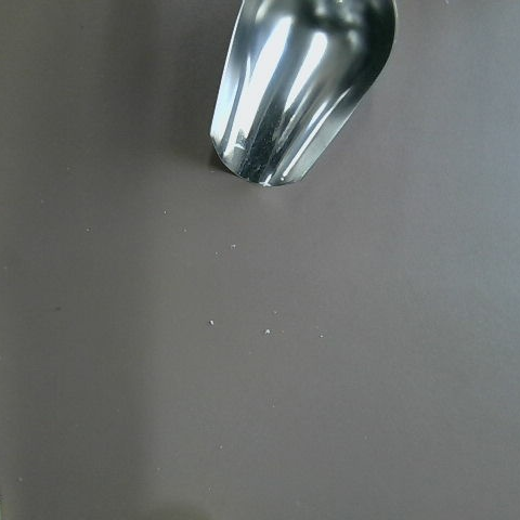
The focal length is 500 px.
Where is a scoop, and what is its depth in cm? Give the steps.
Location: (304, 59)
Edges: (225, 68), (359, 100)
Apparent size = sqrt((359 - 225)^2 + (100 - 68)^2) = 138 px
True size: about 8.8 cm
Depth = focal length * true size / apparent size = 500 * 8.8 / 138 = 31.9 cm
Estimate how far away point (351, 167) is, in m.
0.351
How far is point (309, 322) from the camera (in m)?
0.352
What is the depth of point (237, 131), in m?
0.328
